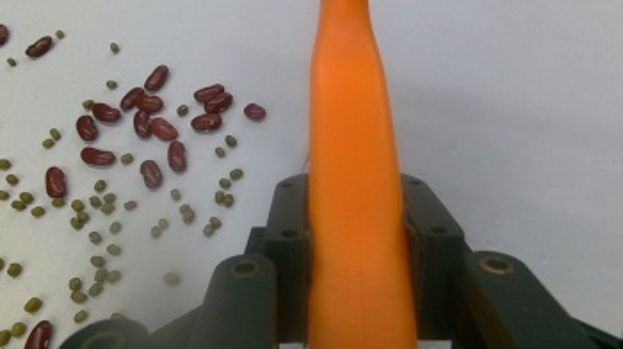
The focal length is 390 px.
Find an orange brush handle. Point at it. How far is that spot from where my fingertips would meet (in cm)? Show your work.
Where the fingertips would meet: pixel (345, 205), depth ≈ 11.2 cm
Orange brush handle: pixel (364, 335), depth ≈ 7.1 cm
Ahead = object depth − fingertip depth = 7.1 − 11.2 = -4.1 cm
Right of the fingertips ≈ 0.0 cm
Down from the fingertips ≈ 2.2 cm
Total distance = √(ahead² + right² + down²) = √((-4.1)² + 0.0² + 2.2²) = 4.7 cm
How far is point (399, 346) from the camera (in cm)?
7.0
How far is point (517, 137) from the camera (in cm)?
17.5
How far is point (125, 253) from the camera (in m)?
0.16
